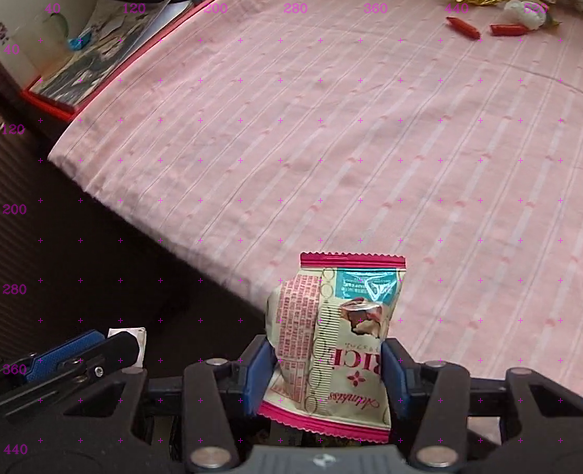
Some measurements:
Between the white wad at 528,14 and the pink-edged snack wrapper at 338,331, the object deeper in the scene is the white wad.
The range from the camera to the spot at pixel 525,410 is 62 mm.
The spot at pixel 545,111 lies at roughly 264 mm from the camera.
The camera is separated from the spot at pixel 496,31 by 325 mm.
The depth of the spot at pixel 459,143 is 271 mm.
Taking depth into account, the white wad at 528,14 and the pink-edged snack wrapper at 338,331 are 398 mm apart.
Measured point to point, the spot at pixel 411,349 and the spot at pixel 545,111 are 231 mm apart.
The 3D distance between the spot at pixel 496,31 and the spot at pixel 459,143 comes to 177 mm.
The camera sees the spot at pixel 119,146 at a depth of 387 mm.
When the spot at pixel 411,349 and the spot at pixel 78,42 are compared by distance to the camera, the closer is the spot at pixel 411,349.
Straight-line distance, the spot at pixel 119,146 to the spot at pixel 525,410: 422 mm.
